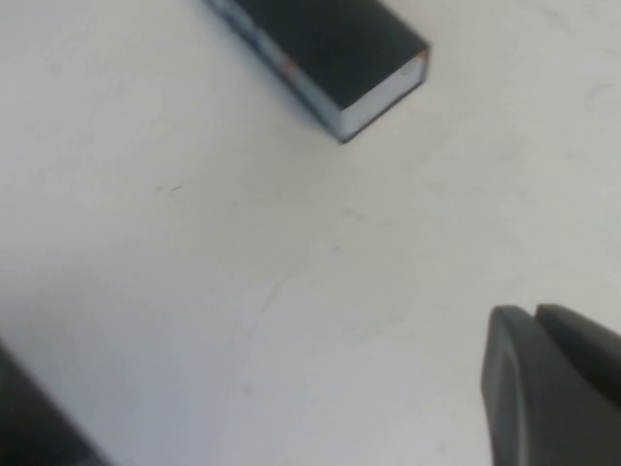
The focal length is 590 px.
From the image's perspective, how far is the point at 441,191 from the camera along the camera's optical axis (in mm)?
352

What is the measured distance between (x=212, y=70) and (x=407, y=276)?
200mm

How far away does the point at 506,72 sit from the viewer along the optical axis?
0.379 metres

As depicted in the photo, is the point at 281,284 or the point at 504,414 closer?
the point at 504,414

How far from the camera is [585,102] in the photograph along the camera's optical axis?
360mm

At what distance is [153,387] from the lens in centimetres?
32.3

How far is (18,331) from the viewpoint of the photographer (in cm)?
34.7

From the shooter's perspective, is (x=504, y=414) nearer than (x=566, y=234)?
Yes

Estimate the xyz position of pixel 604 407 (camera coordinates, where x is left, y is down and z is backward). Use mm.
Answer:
(-39, 22, -79)

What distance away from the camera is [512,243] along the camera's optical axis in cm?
33.7

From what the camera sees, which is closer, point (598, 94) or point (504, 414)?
point (504, 414)

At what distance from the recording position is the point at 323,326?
32.8cm

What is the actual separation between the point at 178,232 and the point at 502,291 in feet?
0.638

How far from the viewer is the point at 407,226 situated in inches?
13.63

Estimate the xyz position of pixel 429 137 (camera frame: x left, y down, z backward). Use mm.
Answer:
(-75, -68, -368)

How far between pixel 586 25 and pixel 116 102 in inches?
12.42

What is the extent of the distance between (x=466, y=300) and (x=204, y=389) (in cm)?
15.2
